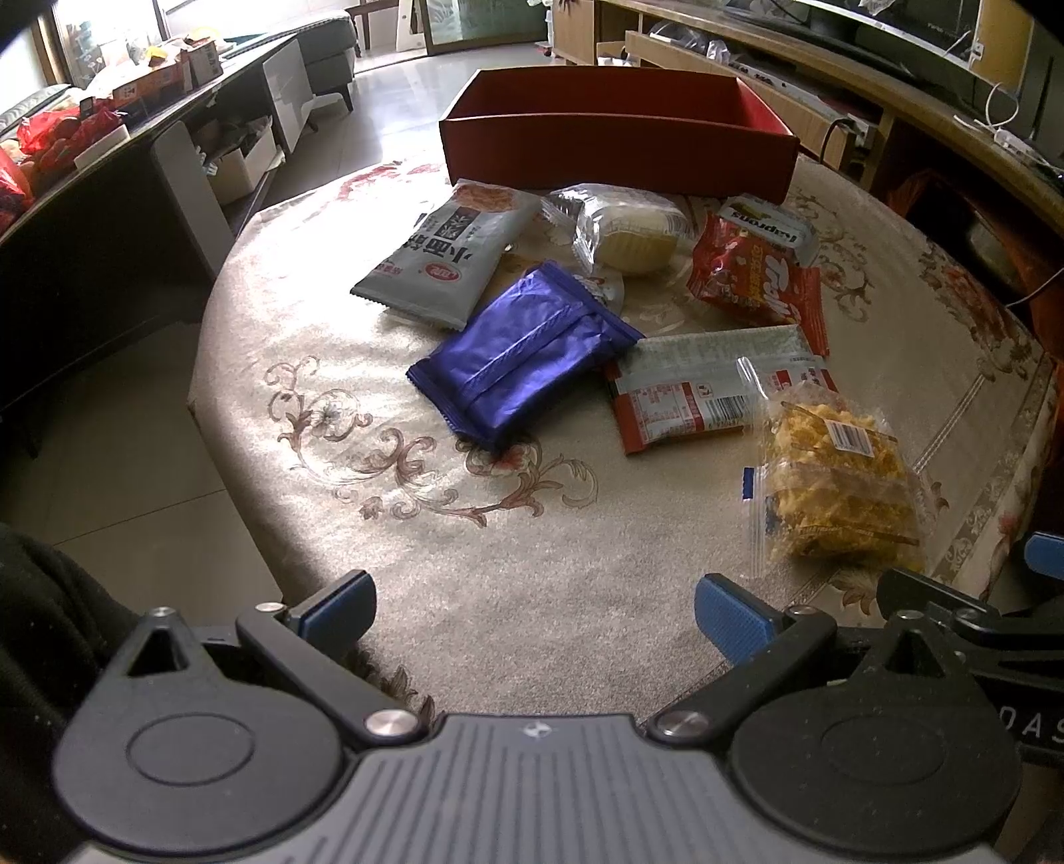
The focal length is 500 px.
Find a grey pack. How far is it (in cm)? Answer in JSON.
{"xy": [445, 262], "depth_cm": 26.5}
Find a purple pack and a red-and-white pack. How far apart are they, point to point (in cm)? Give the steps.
Purple pack: pixel (526, 352), depth ≈ 23.9 cm
Red-and-white pack: pixel (714, 392), depth ≈ 23.3 cm
Offset across the image ≈ 9.5 cm
Depth offset = 23.9 - 23.3 = 0.6 cm
Distance = √(offset across the image² + depth offset²) = √(9.5² + 0.6²) = 9.5 cm
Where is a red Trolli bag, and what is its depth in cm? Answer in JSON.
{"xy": [761, 280], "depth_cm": 27.0}
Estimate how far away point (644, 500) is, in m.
0.217
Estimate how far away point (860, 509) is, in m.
0.180
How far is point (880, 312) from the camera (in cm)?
28.1
